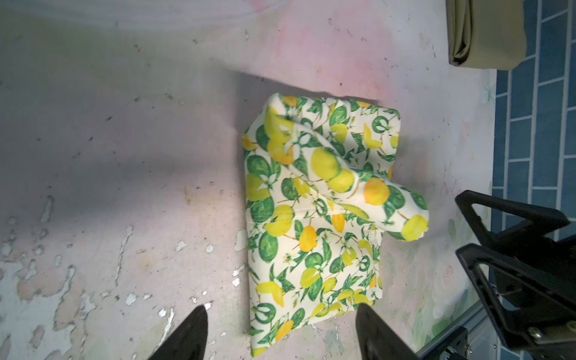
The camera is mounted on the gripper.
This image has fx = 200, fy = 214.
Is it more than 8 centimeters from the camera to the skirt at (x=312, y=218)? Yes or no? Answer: yes
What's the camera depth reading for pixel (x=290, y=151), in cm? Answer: about 14.8 centimeters
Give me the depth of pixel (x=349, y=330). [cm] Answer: about 26.9 centimeters
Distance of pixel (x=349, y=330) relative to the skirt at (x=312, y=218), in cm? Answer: about 17.5 centimeters
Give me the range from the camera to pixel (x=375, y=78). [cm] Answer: about 26.8 centimeters
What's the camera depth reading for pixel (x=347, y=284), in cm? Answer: about 23.5 centimeters
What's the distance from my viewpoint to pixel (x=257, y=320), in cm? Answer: about 18.1 centimeters
